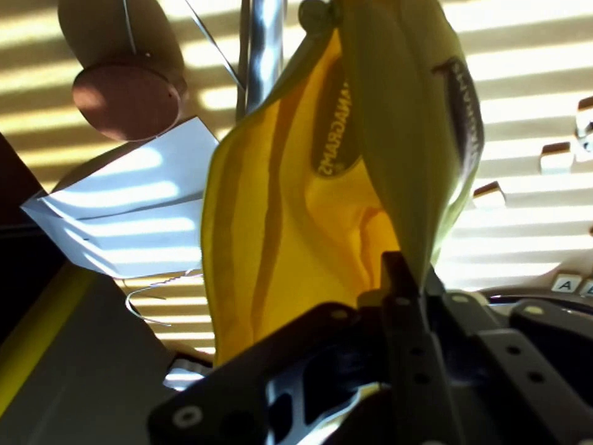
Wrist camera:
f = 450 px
Can you tell me whether pixel (x=55, y=303) or pixel (x=285, y=133) is closer to the camera? Answer in a sentence. Answer: Pixel (x=285, y=133) is closest.
Out of pixel (x=412, y=144) and pixel (x=295, y=379), which is closer in? Tell me briefly. Answer: Going with pixel (x=295, y=379).
depth check: pixel (x=551, y=24) vs pixel (x=354, y=365), which is farther
Answer in a sentence. Answer: Pixel (x=551, y=24) sits farther back.
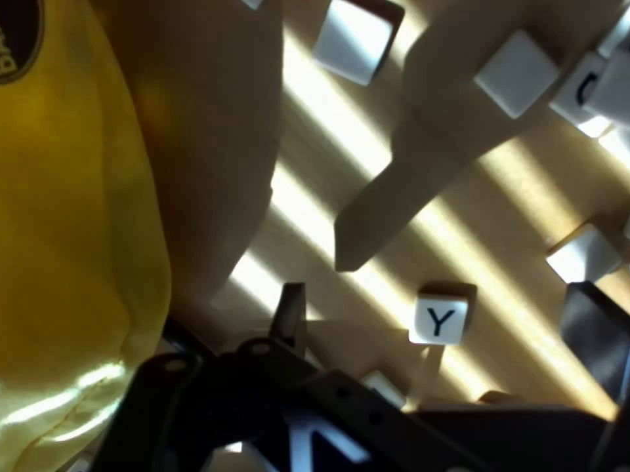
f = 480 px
Can you tell me whether pixel (x=288, y=377) or pixel (x=90, y=343) is closer to the camera? Answer in a sentence. Answer: Pixel (x=288, y=377) is closest.
Out of pixel (x=369, y=437) and pixel (x=31, y=81), which is closer in? Tell me briefly. Answer: Going with pixel (x=369, y=437).
depth check: pixel (x=8, y=82) vs pixel (x=509, y=374), which is farther
Answer in a sentence. Answer: Pixel (x=509, y=374) sits farther back.
